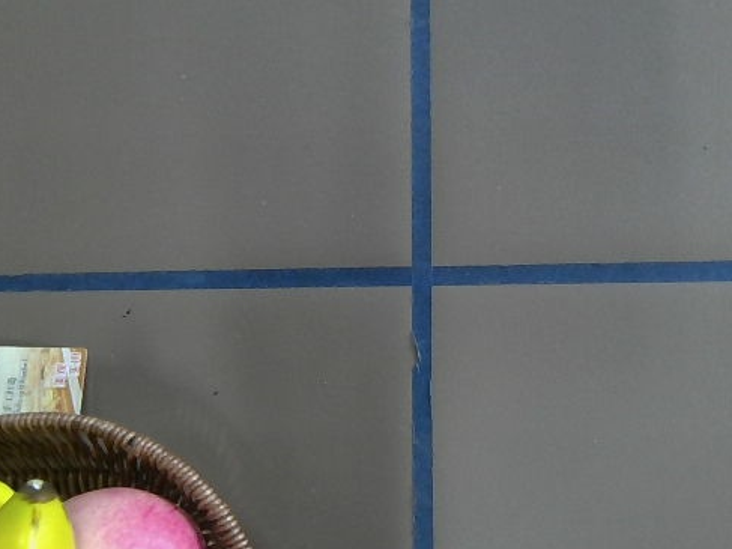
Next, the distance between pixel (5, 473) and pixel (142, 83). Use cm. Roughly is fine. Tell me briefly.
Roughly 22 cm.
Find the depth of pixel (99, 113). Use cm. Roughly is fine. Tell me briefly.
Its depth is about 39 cm.
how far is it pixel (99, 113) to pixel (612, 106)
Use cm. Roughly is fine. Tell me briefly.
27 cm or so.
